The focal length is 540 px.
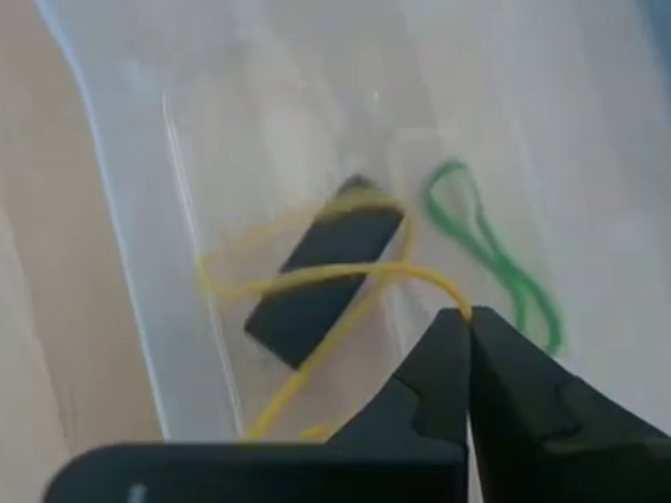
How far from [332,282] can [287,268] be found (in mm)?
14

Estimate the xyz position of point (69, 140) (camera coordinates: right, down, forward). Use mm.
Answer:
(-83, -35, 181)

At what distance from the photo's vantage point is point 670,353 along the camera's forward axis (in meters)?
0.187

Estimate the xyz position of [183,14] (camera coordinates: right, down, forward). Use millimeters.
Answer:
(-50, -80, 190)

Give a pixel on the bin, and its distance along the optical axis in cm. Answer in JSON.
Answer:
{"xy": [124, 175], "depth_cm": 18.1}

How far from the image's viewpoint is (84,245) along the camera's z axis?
0.581 feet

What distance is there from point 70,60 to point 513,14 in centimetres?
15.6

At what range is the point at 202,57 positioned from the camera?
0.188m

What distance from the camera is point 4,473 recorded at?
16.7 cm

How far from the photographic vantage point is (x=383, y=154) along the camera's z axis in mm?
188

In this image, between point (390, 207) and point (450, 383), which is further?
point (390, 207)

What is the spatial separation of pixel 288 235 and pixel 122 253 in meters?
0.051

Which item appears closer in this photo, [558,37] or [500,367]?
[500,367]

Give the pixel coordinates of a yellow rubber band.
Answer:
(308,277)

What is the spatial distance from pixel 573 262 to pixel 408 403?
0.145m

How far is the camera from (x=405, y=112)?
19.1 centimetres

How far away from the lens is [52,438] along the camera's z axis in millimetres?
169

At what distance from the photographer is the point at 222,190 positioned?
182 millimetres
